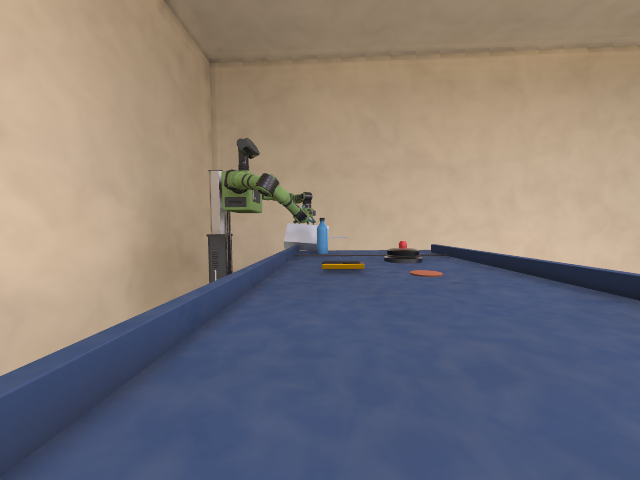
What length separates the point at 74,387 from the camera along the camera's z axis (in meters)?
0.199

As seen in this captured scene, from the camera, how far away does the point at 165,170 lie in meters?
2.566

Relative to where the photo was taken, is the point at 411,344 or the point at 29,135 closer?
the point at 411,344

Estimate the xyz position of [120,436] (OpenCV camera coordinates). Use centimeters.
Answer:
(-14.7, 14.5, 18.5)

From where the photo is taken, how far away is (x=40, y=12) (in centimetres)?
146.7

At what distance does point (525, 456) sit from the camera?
165mm

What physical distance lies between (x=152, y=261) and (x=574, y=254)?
16.906ft

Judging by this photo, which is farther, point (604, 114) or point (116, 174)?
point (604, 114)

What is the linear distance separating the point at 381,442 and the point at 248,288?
0.493 m

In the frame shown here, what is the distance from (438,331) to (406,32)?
3.825m

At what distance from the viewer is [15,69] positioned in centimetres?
134.9

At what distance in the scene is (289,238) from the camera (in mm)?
1610

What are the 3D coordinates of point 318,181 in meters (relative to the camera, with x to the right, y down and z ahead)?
(-0.021, -0.822, 3.526)

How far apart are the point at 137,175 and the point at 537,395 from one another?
9.034 feet

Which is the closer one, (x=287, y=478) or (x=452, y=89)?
(x=287, y=478)

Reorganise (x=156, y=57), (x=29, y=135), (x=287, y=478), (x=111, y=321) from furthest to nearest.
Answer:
1. (x=156, y=57)
2. (x=111, y=321)
3. (x=29, y=135)
4. (x=287, y=478)

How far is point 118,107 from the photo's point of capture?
200.3cm

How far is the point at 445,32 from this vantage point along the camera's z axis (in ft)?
9.897

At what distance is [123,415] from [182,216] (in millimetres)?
3024

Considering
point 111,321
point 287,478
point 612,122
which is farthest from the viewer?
point 612,122

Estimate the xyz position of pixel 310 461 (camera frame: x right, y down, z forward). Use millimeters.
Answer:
(-6, 144, 163)

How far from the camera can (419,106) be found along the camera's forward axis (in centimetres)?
342.0

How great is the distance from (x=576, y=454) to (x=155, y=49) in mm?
3495
